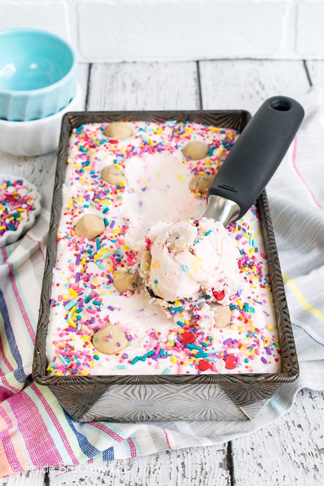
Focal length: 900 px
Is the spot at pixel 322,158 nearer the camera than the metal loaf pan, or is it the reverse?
the metal loaf pan
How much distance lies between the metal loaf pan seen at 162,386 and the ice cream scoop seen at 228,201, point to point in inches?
5.1 inches
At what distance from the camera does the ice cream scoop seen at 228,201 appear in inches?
22.4 inches
